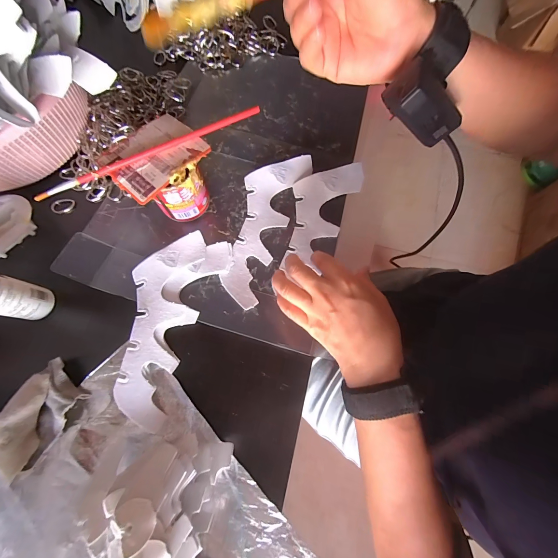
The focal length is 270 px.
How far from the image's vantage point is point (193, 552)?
0.24m

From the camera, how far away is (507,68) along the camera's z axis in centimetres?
22.1

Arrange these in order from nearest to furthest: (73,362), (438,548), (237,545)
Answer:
(438,548)
(237,545)
(73,362)

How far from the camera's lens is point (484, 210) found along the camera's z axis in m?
1.77

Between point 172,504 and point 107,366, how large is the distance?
152mm

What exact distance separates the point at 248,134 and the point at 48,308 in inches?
13.30

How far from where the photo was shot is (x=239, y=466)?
271 mm

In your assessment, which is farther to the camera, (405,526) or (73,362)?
(73,362)

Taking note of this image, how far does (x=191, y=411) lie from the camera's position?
28.9cm

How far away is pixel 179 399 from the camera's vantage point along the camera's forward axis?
0.969 ft

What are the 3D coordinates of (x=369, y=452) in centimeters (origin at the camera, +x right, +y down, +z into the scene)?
(7.3, 14.0, 22.0)

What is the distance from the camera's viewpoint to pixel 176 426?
0.930 ft

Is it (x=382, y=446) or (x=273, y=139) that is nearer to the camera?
(x=382, y=446)

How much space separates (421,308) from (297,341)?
0.16m

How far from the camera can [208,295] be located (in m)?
0.32

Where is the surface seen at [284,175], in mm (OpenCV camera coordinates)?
(7, -137, 362)

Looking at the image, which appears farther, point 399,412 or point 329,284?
point 329,284

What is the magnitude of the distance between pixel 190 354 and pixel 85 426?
0.12 m

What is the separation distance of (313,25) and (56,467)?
1.473 feet

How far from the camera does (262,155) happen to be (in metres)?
0.38

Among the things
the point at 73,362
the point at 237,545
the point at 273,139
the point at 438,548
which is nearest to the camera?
the point at 438,548

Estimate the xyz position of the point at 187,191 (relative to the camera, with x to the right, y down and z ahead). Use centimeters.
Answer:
(-10.2, -9.7, 30.2)

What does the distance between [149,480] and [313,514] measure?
0.84 meters
